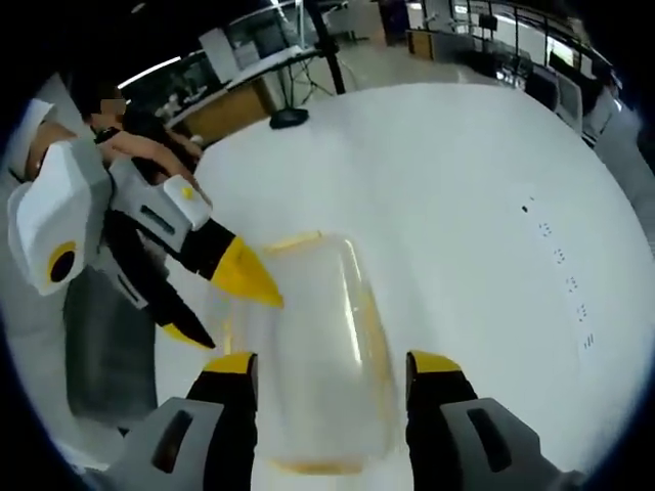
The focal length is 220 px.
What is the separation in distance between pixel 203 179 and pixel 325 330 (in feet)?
1.451

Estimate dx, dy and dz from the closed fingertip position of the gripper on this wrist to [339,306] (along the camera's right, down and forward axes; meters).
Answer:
(-0.003, 0.000, 0.086)

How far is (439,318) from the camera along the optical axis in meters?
0.183

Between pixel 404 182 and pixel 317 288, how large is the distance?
18.2 centimetres

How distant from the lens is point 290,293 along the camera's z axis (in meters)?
0.234

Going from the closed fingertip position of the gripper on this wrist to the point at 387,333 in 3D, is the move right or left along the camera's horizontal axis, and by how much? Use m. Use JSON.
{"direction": "right", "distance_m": 0.042}

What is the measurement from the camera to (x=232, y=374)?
7.1 centimetres

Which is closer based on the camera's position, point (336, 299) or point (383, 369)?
point (383, 369)

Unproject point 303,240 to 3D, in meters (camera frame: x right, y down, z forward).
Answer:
(-0.034, -0.013, 0.263)

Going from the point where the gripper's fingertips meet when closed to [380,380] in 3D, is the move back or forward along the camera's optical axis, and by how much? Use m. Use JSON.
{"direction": "forward", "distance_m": 0.041}

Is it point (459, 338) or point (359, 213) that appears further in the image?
point (359, 213)

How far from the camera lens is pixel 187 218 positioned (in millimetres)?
81

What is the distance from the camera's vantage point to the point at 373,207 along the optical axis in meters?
0.265

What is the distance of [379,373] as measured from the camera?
0.565 ft

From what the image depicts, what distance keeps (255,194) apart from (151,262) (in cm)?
22.5

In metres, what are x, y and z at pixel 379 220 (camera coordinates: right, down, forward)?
(0.058, -0.037, 0.253)

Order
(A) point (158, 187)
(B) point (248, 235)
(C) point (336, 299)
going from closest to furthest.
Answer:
(A) point (158, 187), (C) point (336, 299), (B) point (248, 235)

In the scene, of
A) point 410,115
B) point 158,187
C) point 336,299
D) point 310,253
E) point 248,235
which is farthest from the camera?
point 410,115

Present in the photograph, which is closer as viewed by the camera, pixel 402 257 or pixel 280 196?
pixel 402 257

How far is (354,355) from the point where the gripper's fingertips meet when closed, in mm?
73

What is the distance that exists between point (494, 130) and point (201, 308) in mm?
617

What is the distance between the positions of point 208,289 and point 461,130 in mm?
511

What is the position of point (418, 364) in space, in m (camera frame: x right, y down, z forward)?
(0.040, 0.052, 0.084)

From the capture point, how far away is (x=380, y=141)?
332 millimetres

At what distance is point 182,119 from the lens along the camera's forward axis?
1.423 metres

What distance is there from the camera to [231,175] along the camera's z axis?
1.279 feet

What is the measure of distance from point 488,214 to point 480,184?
0.055m
